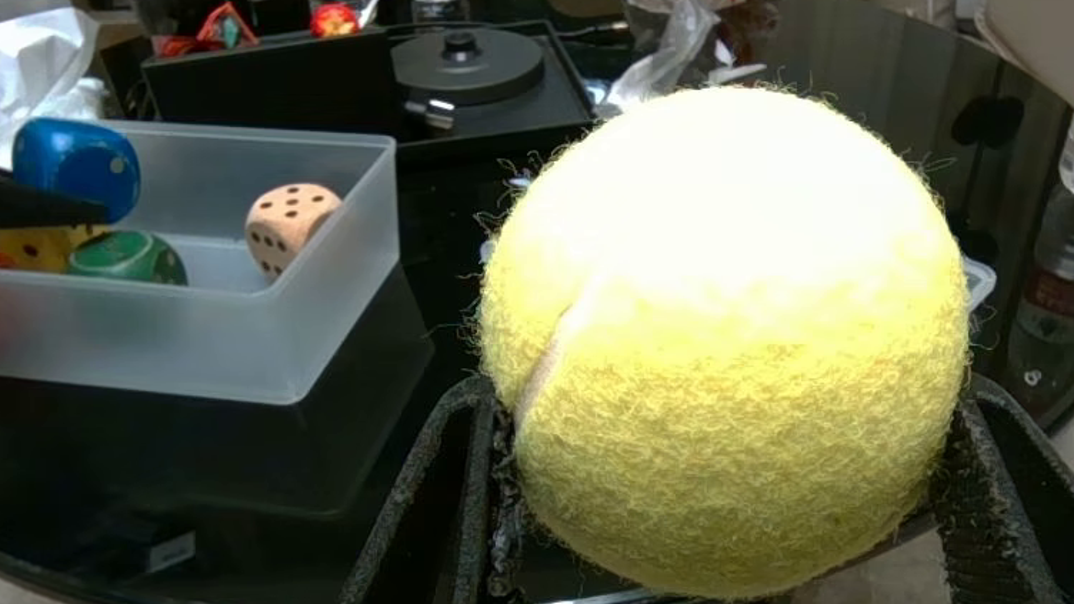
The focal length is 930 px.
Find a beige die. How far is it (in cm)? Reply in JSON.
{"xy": [290, 212], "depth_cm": 54.2}
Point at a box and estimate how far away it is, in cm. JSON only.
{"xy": [233, 336], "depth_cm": 45.5}
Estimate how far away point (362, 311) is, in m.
0.557
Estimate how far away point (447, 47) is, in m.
0.789
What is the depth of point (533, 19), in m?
0.933
